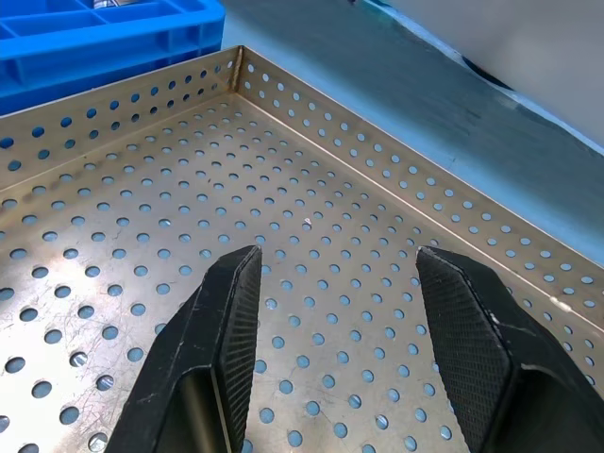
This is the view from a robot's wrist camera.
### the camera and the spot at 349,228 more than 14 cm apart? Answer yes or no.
Yes

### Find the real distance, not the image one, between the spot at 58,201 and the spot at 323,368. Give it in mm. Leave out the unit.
159

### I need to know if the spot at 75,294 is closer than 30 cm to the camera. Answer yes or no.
Yes

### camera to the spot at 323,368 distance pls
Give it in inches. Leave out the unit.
7.0

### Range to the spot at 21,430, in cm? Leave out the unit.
13.2

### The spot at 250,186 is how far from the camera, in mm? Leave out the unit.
241

